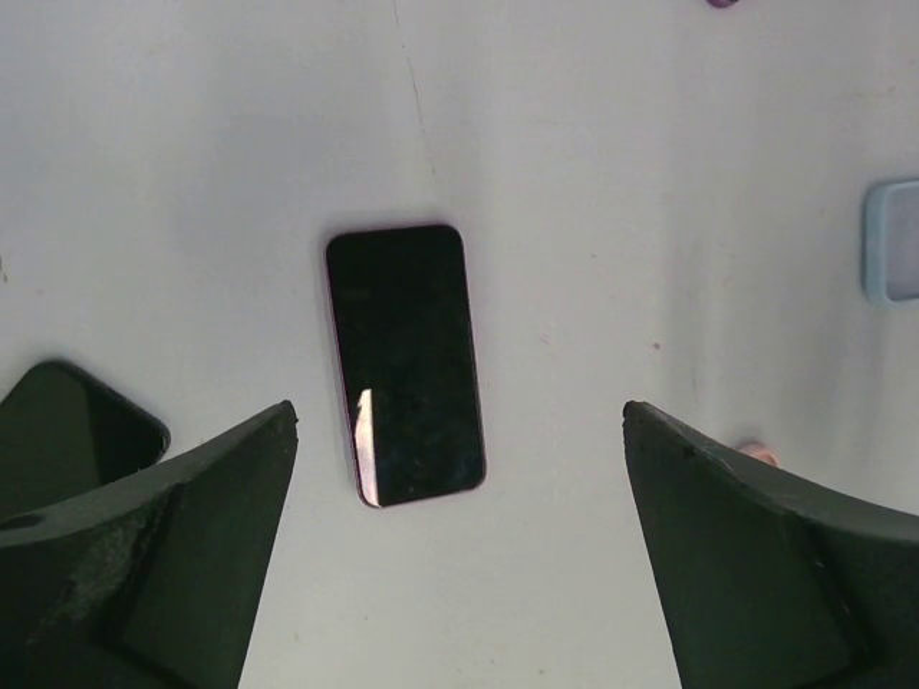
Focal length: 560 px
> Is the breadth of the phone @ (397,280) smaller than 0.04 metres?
no
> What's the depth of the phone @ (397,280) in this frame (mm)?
289 millimetres
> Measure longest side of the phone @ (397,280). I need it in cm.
14.5 centimetres
